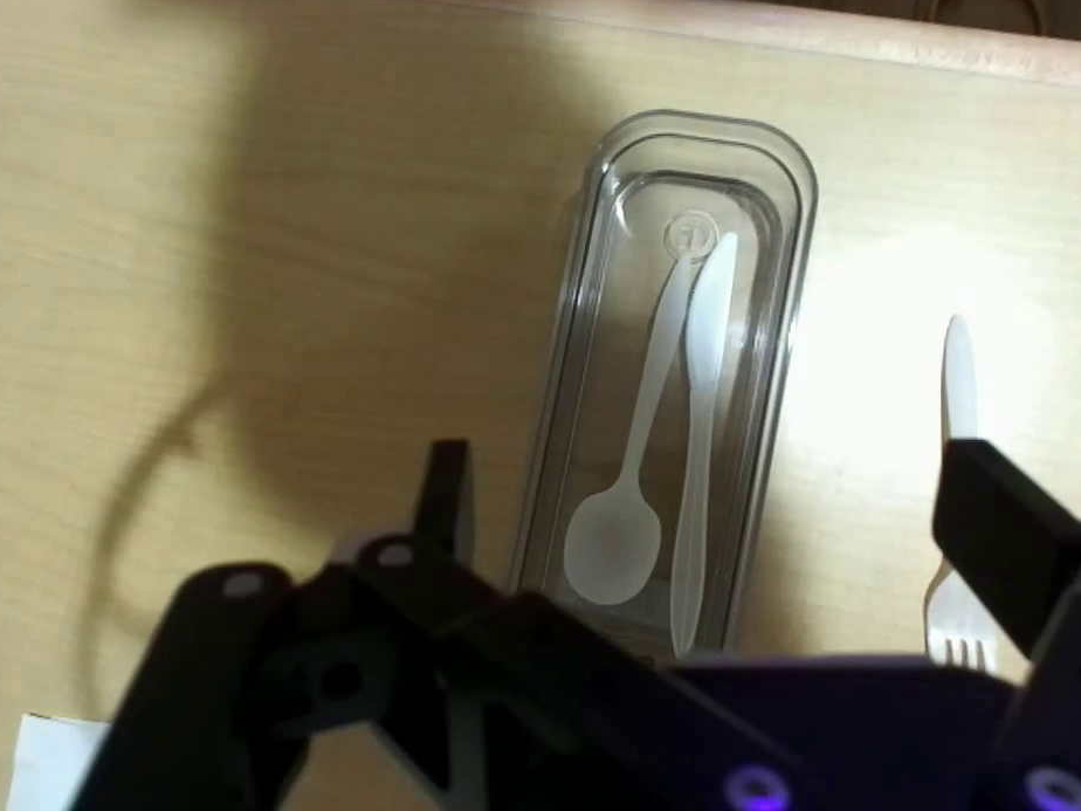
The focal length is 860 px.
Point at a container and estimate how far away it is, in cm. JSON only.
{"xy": [605, 413], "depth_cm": 35.0}
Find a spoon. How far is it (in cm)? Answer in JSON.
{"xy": [611, 544], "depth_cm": 33.7}
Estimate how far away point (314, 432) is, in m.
0.368
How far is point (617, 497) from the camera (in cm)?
34.0
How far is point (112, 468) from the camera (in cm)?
38.2
